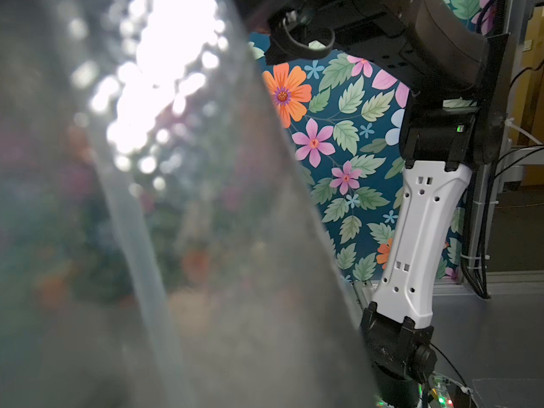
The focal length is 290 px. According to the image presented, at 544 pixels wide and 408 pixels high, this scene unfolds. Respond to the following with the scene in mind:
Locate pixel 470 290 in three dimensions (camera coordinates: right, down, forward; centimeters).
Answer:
(46.1, 19.5, 73.0)

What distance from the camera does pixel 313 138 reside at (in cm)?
64.7

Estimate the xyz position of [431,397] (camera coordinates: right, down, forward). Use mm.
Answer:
(252, 291, 474)

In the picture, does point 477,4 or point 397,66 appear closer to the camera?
point 397,66

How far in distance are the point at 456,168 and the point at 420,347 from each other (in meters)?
0.203

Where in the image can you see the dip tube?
(149, 257)

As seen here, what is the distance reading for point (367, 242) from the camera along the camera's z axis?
726 millimetres

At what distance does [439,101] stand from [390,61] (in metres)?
0.111

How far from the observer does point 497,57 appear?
33.8cm

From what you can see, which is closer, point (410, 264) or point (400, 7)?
point (400, 7)

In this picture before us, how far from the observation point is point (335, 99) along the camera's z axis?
0.632 m

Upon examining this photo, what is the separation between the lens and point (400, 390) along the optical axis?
0.380m

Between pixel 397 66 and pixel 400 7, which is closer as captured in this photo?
pixel 400 7

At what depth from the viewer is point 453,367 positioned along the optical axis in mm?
524

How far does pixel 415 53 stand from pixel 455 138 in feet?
0.411

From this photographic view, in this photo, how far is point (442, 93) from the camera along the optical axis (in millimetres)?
325

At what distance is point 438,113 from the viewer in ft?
1.156

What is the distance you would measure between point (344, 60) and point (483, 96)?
332 mm
